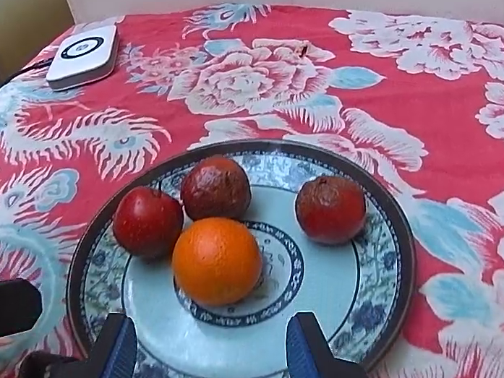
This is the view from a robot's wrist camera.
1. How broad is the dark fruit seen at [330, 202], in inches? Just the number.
1.1
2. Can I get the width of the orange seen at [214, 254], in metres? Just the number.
0.034
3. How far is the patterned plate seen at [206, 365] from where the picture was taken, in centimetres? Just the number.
16.3
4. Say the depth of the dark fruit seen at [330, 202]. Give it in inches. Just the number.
6.8
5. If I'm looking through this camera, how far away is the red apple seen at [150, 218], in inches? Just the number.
7.4
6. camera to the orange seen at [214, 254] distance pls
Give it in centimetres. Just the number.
16.1
